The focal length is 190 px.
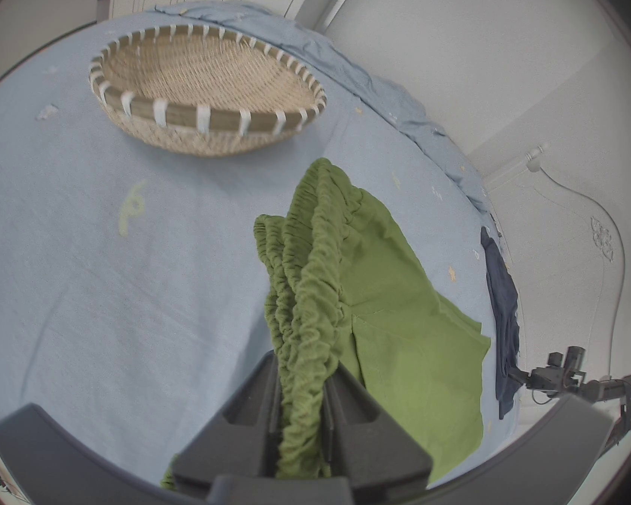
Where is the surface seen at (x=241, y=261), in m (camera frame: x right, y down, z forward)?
(-0.061, 0.008, 0.155)

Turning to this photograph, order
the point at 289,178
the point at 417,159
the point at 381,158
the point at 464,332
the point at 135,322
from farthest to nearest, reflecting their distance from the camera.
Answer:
the point at 417,159 > the point at 381,158 > the point at 464,332 > the point at 289,178 > the point at 135,322

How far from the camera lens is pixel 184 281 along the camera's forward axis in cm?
12.6

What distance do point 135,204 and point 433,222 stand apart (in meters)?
0.487

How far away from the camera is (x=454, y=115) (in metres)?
1.159

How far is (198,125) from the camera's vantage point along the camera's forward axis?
0.100m

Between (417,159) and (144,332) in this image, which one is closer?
(144,332)

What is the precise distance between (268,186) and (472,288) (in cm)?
51.0

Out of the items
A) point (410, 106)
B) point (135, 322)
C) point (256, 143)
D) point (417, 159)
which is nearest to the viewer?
point (135, 322)

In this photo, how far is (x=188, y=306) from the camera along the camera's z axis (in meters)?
0.122

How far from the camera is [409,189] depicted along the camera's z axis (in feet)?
1.252

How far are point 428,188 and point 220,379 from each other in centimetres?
56.3

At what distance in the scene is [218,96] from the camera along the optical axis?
0.210 m

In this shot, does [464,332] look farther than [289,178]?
Yes

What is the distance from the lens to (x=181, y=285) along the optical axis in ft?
0.407

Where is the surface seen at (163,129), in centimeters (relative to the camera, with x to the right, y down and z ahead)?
(-10.2, -8.4, 9.4)

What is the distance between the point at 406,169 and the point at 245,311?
45.9cm

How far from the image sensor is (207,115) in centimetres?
9.7

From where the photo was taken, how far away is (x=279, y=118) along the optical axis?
12.9 centimetres

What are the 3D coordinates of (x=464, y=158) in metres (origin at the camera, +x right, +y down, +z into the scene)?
(0.682, -0.418, 0.706)

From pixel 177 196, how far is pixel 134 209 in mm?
40

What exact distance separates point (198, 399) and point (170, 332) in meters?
0.052
